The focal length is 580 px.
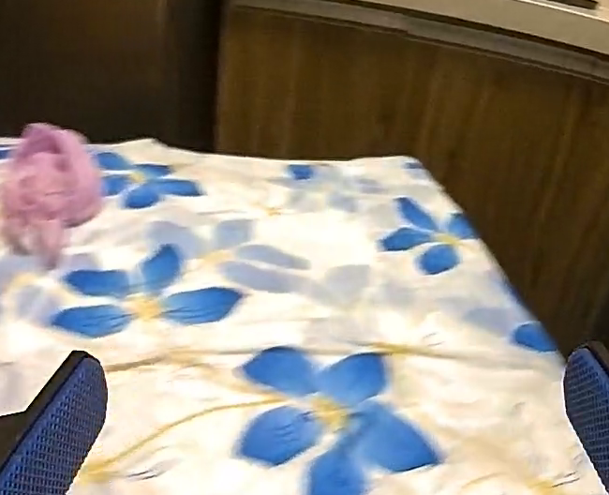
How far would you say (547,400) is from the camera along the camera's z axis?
11.20 inches

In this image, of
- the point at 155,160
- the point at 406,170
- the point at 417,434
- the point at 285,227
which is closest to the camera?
the point at 417,434

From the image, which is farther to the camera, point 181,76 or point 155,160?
point 181,76

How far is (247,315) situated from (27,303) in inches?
4.81

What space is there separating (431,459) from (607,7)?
3.794 ft

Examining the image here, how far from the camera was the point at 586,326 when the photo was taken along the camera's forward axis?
92.7cm

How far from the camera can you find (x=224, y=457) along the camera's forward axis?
0.732 ft

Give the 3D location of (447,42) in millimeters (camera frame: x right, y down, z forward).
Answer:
(214, -306, 801)

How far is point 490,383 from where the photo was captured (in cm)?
29.0

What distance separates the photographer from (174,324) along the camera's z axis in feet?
0.95

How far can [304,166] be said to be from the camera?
53.6cm

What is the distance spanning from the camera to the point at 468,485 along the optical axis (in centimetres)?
22.6

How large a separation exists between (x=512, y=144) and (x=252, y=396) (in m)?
0.71

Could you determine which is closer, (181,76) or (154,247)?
(154,247)

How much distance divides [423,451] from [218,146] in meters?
0.86

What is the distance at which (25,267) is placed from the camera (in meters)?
0.31

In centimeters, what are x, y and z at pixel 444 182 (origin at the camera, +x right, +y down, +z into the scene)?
(22.7, -10.4, 90.3)

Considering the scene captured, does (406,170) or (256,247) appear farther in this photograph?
(406,170)

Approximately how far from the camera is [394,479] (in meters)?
0.23

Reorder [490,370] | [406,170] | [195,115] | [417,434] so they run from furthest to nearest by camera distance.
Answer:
1. [195,115]
2. [406,170]
3. [490,370]
4. [417,434]

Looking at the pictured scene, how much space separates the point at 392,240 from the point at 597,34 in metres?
0.53

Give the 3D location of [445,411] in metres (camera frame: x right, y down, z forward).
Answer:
(0.068, 0.081, 0.266)

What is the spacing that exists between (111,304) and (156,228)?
0.09m
